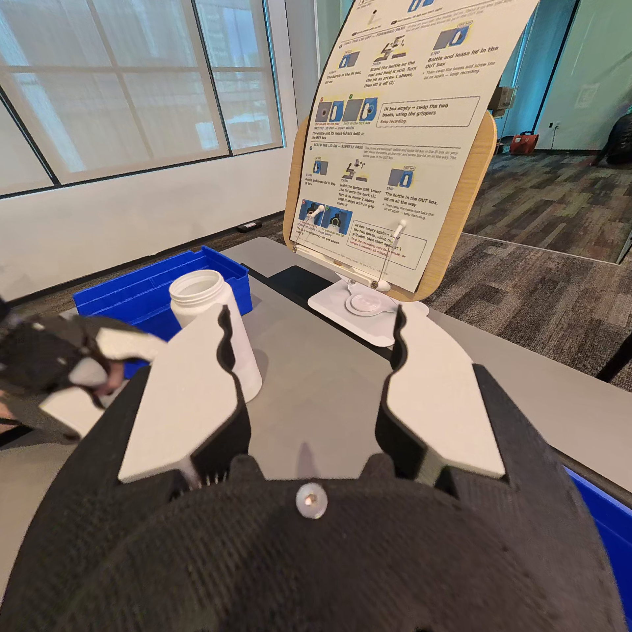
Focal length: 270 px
Query: Of the two, the spot at pixel x=104, y=344 and the spot at pixel x=160, y=224, which is closest to the camera?
A: the spot at pixel x=160, y=224 B: the spot at pixel x=104, y=344
Result: B: the spot at pixel x=104, y=344
Query: What's the depth of the spot at pixel x=302, y=222 in this frame?
A: 50 cm B: 96 cm C: 183 cm D: 26 cm
Result: A: 50 cm
Query: What's the depth to the spot at pixel x=33, y=267?
A: 217 cm B: 134 cm
Result: A: 217 cm
Query: So how far away from us is the spot at pixel x=214, y=75 in this picture?
A: 253 cm B: 655 cm C: 158 cm D: 407 cm
Result: A: 253 cm
